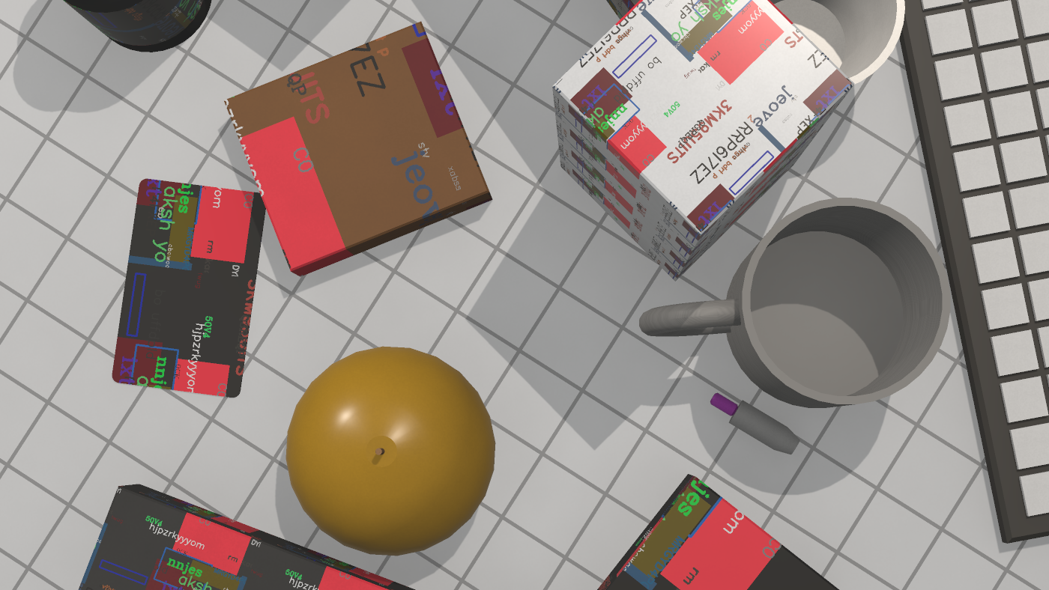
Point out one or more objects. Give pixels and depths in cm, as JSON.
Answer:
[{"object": "box", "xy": [357, 150], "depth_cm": 81.9}]

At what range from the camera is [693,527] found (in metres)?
0.770

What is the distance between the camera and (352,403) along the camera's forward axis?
0.770 m

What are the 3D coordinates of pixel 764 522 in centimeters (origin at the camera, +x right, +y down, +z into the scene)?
(9.8, 9.3, 83.2)

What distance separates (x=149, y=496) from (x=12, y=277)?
0.383 ft

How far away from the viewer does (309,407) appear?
30.71 inches

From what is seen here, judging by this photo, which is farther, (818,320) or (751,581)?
(818,320)

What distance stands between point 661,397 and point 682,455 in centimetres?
2.5

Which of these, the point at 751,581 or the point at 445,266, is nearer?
the point at 751,581

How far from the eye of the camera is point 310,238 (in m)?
0.817

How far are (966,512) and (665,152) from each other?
265mm

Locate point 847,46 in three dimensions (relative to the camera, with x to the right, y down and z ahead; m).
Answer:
(0.133, -0.102, 0.838)

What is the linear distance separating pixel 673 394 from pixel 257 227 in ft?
0.610

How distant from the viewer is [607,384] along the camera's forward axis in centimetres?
83.8

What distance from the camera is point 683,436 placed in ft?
2.742

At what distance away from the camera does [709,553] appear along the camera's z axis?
769 millimetres

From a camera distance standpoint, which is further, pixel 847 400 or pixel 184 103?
pixel 184 103

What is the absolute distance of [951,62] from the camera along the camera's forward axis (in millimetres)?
826
